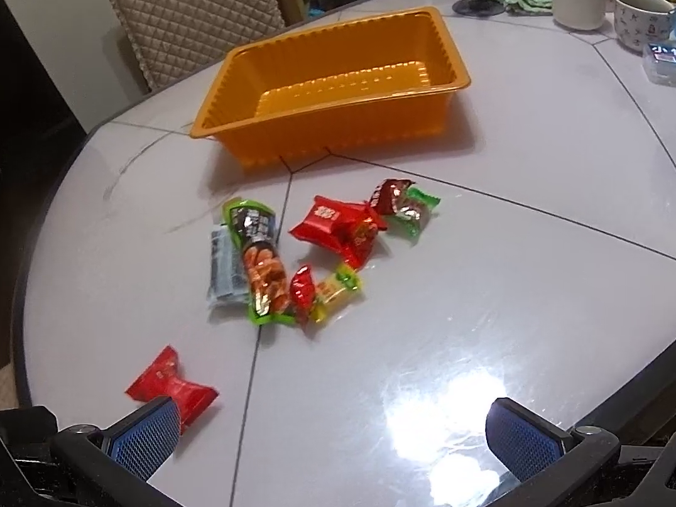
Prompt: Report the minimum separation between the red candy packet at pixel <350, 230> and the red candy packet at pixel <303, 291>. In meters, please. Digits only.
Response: 0.031

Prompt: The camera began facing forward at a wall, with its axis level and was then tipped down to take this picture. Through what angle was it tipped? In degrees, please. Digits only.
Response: 48

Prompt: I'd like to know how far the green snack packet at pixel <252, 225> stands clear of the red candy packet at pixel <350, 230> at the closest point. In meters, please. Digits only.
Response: 0.013

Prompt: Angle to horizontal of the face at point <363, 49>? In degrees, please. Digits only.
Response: 76

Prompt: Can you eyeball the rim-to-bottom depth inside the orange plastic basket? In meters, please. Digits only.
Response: 0.067

